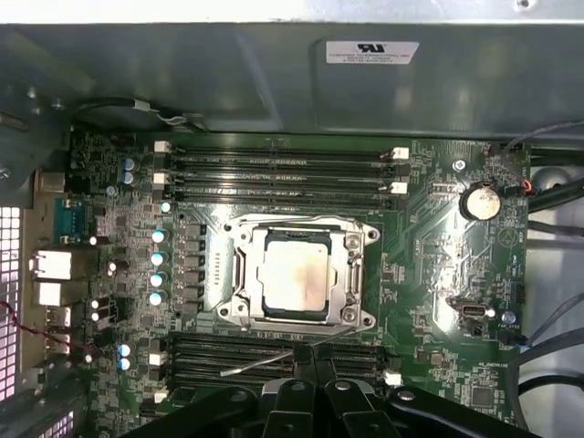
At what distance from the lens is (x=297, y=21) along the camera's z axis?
87mm

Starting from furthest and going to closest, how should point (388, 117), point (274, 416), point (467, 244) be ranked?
point (467, 244)
point (388, 117)
point (274, 416)

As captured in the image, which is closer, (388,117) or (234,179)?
(388,117)

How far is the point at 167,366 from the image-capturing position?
232 mm

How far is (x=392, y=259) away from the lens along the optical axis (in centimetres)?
23.1

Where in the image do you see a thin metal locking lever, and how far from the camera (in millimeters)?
(236,370), 235 millimeters

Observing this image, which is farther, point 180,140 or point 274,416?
point 180,140

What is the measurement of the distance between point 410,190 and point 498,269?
0.244ft

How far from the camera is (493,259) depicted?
0.226m

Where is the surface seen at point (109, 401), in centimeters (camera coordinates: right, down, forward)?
(-12.4, 12.3, 24.7)

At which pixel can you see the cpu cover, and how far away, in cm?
[240,266], 23.4 cm

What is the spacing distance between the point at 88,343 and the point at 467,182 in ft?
0.860

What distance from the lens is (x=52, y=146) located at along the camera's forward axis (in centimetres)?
19.8

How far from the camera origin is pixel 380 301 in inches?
9.12

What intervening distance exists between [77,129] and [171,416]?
22.2 centimetres

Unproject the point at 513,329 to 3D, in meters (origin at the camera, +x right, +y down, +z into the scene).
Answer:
(0.141, 0.067, 0.226)

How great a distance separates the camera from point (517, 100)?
0.161m

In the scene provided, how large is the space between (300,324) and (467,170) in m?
0.144

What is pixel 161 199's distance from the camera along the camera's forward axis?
22.4 centimetres
